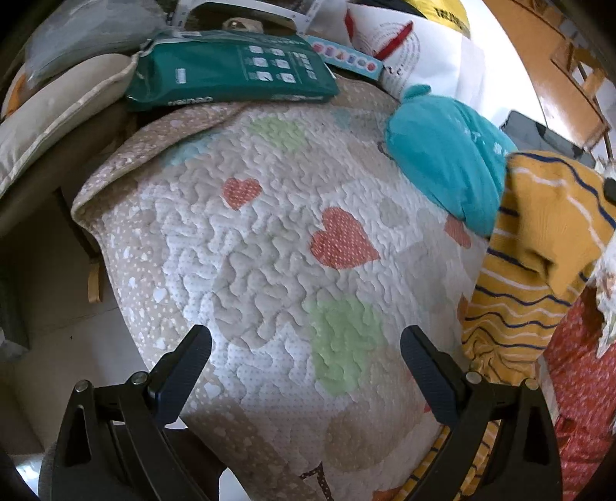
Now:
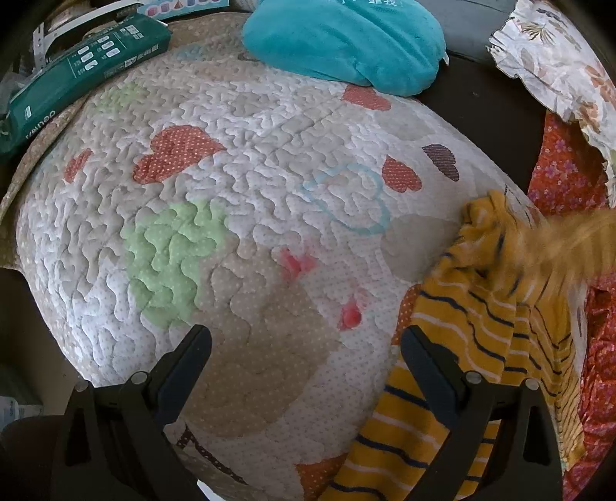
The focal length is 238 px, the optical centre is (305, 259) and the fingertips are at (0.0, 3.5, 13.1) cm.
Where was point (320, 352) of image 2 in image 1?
[412, 424]
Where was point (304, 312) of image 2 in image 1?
[410, 399]
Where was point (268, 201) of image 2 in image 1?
[402, 317]
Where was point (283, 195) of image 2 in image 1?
[409, 314]
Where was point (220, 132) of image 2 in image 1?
[374, 237]
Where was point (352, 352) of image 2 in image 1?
[424, 426]
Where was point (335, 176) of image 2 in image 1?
[435, 306]
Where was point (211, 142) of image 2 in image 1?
[370, 245]
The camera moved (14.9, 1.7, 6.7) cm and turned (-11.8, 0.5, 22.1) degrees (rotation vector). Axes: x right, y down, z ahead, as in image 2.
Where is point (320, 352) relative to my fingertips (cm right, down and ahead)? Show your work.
Same point in image 1: (412, 424)
Lens distortion: too large to triangulate
Depth by eye ≈ 14.8 cm
Right of the camera ≈ 1.0 cm
Down from the camera ≈ 6.1 cm
Offset = (right, down, depth) - fingertips = (1.0, 6.1, 14.8) - (0.0, 3.5, 13.1) = (1.0, 2.6, 1.7) cm
Between the fingers? no
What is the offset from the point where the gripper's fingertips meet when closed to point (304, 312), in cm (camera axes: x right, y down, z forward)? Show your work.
Same point in image 1: (410, 399)
Lens distortion: too large to triangulate
Depth by eye ≈ 15.7 cm
Right of the camera = (x - centre x) * depth / focal length = (304 - 305) * 15.7 / 238 = -0.1 cm
Down from the camera = (y - centre y) * depth / focal length = (312 - 259) * 15.7 / 238 = 3.5 cm
Offset = (right, down, depth) - fingertips = (-0.1, 3.5, 15.7) - (0.0, 3.5, 13.1) = (-0.1, 0.0, 2.6) cm
Between the fingers? no
